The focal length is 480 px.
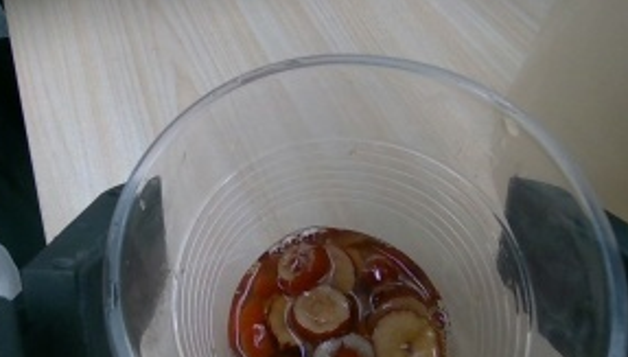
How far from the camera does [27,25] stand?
22.3 centimetres

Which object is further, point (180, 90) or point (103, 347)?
point (180, 90)

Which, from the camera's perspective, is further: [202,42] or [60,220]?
[202,42]

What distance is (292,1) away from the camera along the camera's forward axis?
0.756 feet

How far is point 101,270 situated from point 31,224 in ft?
0.688

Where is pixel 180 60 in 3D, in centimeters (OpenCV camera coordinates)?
(-6.0, -5.3, 21.1)

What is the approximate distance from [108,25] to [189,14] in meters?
0.039

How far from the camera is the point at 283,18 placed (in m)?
0.224

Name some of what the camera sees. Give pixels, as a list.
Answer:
- clear cup (364, 248)

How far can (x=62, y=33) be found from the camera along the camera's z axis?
0.220m

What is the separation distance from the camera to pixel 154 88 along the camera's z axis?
0.203m

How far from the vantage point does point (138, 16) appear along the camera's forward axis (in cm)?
22.6

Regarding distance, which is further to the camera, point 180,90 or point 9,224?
point 9,224

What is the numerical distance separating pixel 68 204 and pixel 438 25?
0.579 feet

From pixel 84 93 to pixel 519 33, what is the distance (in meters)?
0.196

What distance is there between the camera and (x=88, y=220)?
78mm

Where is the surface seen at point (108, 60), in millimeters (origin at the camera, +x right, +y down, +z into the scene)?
(-94, -54, 211)

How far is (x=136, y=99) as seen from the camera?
200 mm
